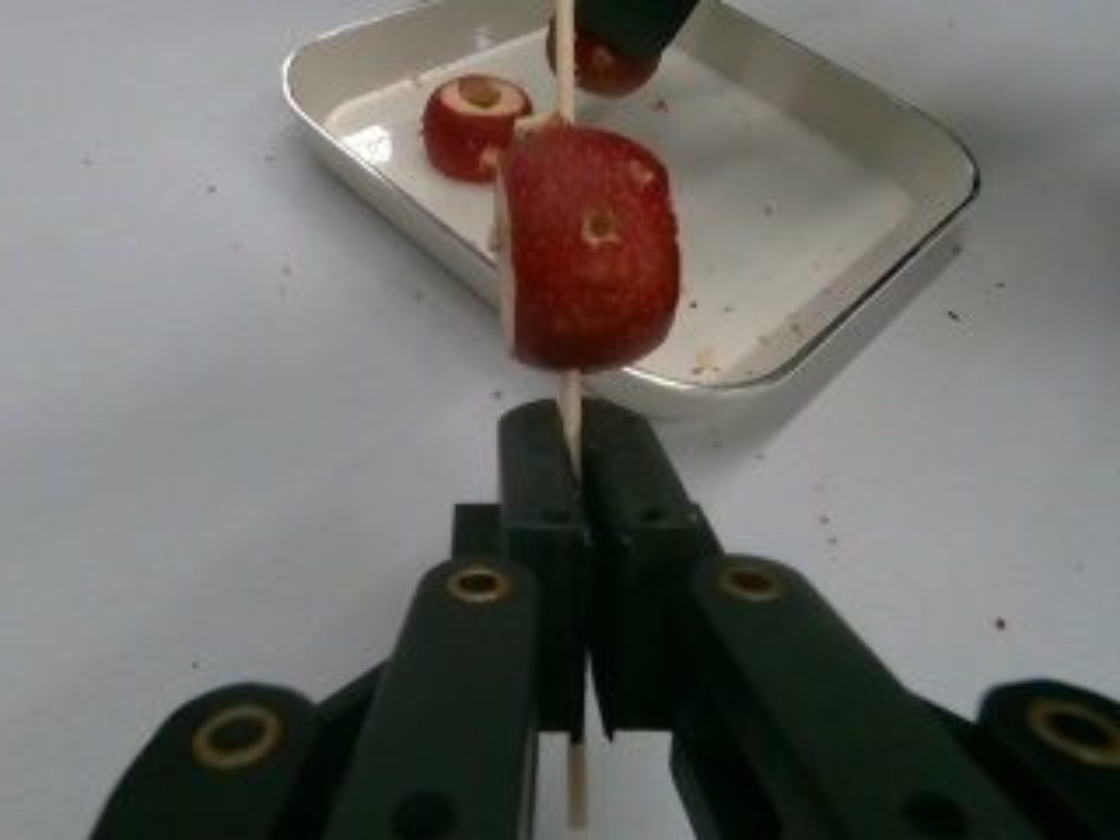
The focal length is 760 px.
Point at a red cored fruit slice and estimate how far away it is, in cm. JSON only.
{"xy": [477, 103], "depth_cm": 19.7}
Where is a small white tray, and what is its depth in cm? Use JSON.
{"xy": [824, 180], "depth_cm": 22.2}
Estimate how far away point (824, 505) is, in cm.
15.5
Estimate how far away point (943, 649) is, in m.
0.14
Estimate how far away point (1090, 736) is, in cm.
5.4
